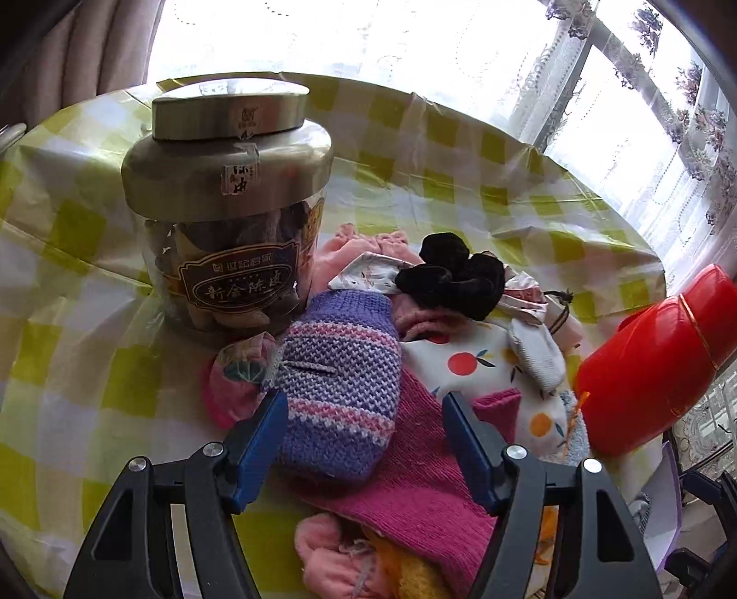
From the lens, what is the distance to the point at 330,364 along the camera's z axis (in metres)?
0.159

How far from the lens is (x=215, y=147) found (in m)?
0.099

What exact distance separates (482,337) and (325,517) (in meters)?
0.150

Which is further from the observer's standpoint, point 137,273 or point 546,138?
point 546,138

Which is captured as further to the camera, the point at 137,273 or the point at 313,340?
the point at 137,273

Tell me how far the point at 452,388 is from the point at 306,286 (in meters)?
0.133

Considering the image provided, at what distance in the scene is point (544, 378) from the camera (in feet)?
0.504

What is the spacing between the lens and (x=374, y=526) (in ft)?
0.341

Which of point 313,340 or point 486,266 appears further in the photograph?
point 486,266

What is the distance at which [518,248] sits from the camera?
0.410m

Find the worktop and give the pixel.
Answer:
(69,300)

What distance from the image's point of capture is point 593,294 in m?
0.357

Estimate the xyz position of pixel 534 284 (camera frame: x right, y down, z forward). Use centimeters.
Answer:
(14.9, -3.0, 21.5)

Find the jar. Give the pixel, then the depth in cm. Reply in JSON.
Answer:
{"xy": [226, 208], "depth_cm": 11.1}

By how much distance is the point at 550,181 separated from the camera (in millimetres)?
443

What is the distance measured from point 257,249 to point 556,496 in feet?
0.547

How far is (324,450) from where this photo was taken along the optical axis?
0.126 metres

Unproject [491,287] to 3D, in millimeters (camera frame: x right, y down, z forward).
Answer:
(86, -20, 178)

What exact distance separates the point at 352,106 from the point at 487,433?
1.467 ft

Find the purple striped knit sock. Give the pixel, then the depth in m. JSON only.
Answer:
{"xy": [339, 369], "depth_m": 0.157}
